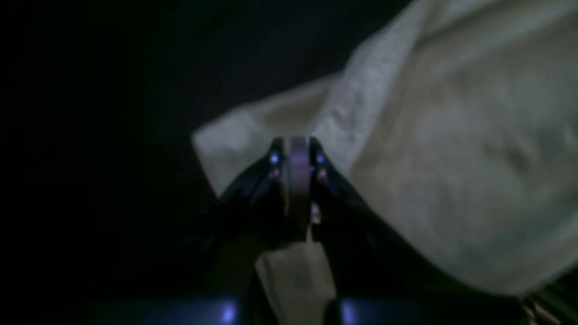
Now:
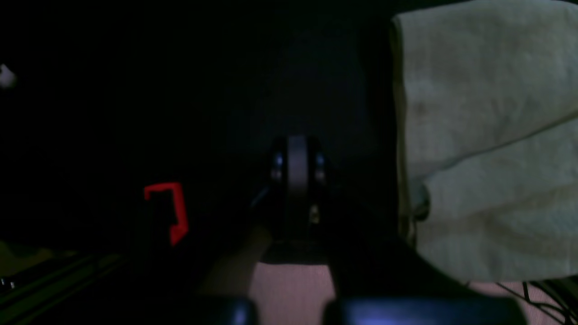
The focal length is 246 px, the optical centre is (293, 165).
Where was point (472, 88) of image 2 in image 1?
hidden
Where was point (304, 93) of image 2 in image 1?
[169, 238]
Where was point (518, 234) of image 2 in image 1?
hidden
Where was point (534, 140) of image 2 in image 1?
hidden
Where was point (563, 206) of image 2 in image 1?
hidden
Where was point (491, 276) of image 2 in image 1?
out of view
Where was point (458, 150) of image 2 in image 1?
[302, 255]
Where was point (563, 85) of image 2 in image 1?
[361, 183]
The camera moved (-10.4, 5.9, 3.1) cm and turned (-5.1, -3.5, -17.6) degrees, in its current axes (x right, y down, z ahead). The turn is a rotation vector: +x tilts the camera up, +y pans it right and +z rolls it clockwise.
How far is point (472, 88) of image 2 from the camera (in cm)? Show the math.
Match in image 1: hidden, so can't triangulate
Depth by eye ~ 14.8 cm
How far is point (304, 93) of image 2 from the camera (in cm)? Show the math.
Match in image 1: (169, 238)
Lens distortion: small
Without the rotation = (169, 238) rotated by (5.1, 3.5, 17.6) degrees = (177, 177)
Disparity in x = 177 - 304 = -127 px
Pixels from centre = 177 - 293 = -116 px
Depth = (focal length * move right - pixels from centre * move ahead) / disparity = (246 * (-10.4) - (-116) * 3.1) / (-127) = (-2558.4 - (-359.6)) / (-127) = -2198.8 / (-127) = 17.3 cm
